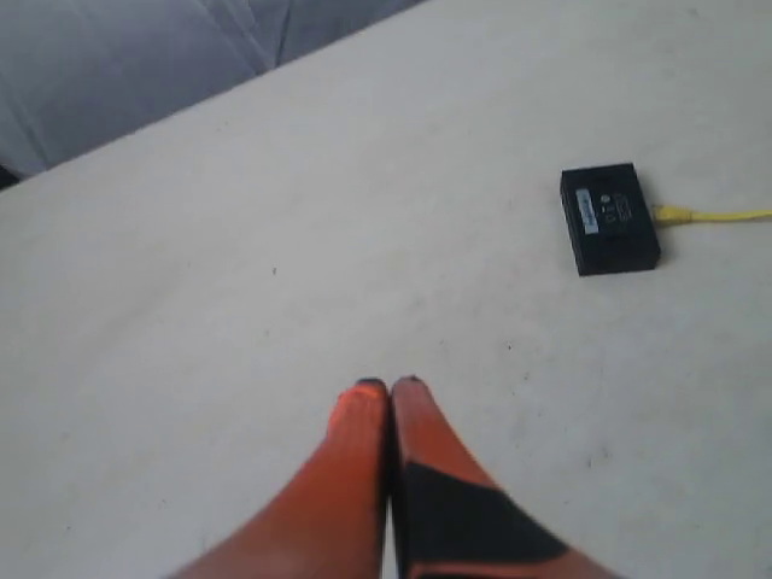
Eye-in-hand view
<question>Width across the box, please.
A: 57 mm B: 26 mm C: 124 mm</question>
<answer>A</answer>
